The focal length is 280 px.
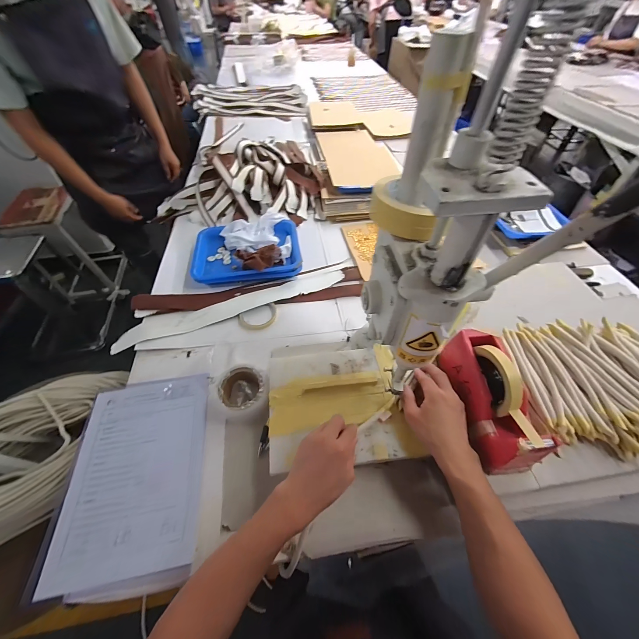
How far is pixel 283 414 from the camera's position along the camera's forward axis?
468mm

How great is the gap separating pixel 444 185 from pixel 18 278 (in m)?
1.47

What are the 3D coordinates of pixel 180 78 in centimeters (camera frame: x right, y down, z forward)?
(-103.3, -179.4, 206.8)

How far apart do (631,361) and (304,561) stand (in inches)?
23.49

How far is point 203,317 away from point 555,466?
27.62 inches

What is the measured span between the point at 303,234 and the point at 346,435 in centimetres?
63.1

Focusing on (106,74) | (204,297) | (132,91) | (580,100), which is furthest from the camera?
(580,100)

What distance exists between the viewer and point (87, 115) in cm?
86.0

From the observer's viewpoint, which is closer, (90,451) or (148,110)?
(90,451)

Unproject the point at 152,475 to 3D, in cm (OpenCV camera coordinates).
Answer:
(-27.4, 25.7, 45.6)

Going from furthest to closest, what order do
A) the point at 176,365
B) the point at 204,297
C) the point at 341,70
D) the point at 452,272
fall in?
1. the point at 341,70
2. the point at 204,297
3. the point at 176,365
4. the point at 452,272

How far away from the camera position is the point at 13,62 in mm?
718

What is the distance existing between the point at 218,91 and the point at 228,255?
1272mm

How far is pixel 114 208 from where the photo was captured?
1.01 meters

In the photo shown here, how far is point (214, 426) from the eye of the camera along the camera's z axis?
19.92 inches

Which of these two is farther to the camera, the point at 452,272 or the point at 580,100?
the point at 580,100

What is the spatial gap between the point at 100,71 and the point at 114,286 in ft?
3.06

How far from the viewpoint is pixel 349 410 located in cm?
48.0

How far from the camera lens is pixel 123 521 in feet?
1.37

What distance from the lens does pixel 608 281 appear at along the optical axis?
0.70 metres

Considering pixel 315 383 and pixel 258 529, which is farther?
pixel 315 383

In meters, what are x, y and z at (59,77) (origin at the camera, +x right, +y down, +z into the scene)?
(-0.730, -0.680, 0.781)

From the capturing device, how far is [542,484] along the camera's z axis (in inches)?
15.88
